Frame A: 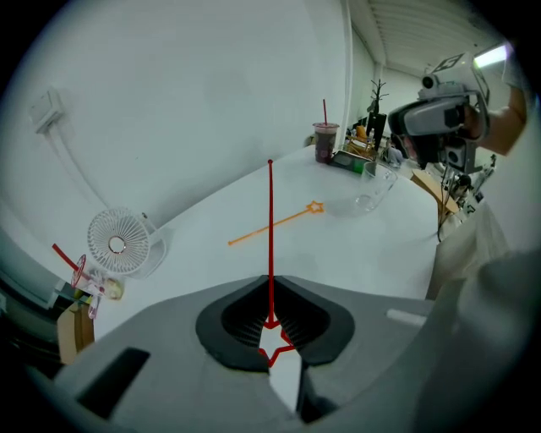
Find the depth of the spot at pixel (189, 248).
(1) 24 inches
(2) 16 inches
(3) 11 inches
(3)

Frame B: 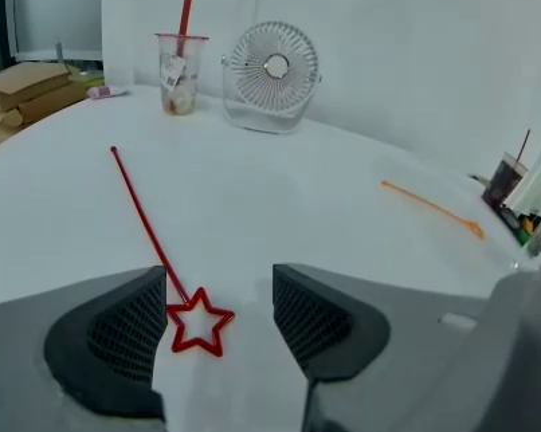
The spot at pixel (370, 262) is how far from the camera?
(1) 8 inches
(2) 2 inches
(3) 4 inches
(1)

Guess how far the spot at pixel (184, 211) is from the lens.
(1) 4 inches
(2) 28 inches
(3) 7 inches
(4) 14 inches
(3)

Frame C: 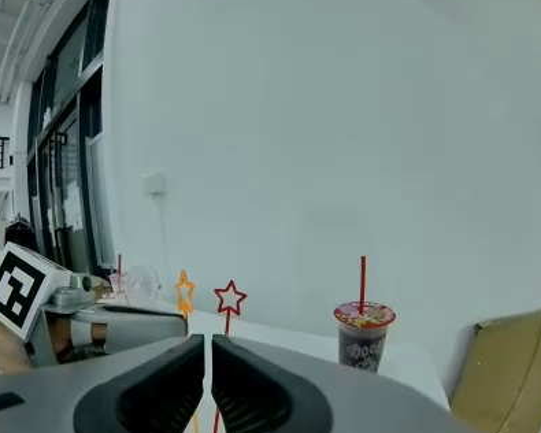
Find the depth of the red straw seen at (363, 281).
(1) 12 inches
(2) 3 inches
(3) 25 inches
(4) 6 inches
(1)

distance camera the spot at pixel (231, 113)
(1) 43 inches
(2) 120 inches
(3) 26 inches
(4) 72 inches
(3)

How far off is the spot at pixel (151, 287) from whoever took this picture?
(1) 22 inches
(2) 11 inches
(1)

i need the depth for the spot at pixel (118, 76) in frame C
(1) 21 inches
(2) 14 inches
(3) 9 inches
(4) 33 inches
(4)

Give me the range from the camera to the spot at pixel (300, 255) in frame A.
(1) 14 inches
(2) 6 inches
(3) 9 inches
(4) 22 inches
(3)

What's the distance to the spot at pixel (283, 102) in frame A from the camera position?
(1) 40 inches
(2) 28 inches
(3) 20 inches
(3)

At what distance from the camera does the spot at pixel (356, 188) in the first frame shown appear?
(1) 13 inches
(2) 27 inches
(1)

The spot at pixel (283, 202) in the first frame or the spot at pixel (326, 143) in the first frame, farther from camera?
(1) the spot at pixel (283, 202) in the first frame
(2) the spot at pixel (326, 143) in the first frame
(2)

